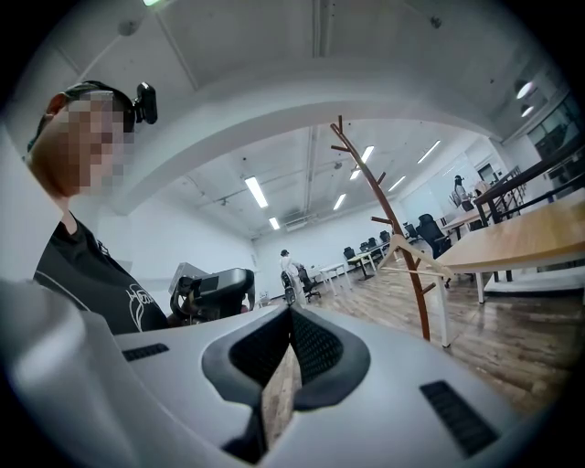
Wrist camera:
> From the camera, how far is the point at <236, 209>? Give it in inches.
151.1 in
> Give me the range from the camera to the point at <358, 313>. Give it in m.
1.928 m
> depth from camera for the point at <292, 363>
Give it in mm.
1263 mm
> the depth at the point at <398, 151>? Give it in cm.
356.3 cm
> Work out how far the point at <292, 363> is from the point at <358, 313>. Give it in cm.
127.9 cm
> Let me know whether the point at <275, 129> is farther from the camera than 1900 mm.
no
